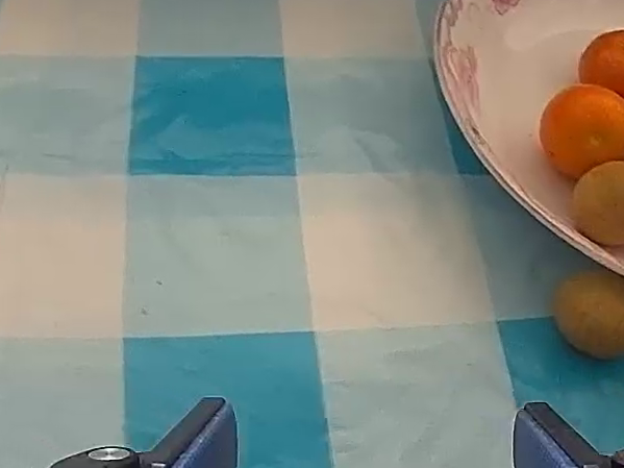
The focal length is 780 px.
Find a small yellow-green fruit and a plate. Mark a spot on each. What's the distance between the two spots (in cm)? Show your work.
Small yellow-green fruit: pixel (604, 313), depth ≈ 22.3 cm
Plate: pixel (518, 16), depth ≈ 30.0 cm
Difference in the image plane ≈ 11.2 cm
Depth difference = 30.0 − 22.3 = 7.7 cm
Total distance = √(difference in the image plane² + depth difference²) = √(11.2² + 7.7²) = 13.6 cm
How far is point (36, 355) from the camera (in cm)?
20.4
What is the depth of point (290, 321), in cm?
22.7
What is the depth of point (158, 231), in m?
0.235
